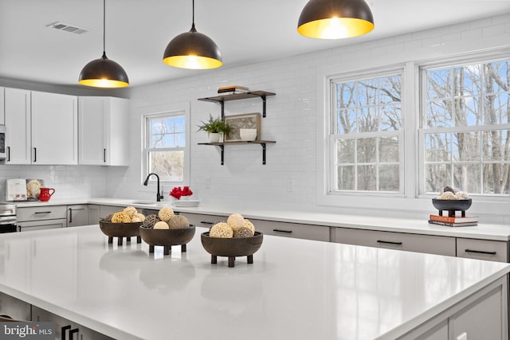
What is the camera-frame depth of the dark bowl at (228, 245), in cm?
176.4
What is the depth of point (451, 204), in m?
3.252
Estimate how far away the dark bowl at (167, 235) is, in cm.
198.4
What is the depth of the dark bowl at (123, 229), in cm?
226.6
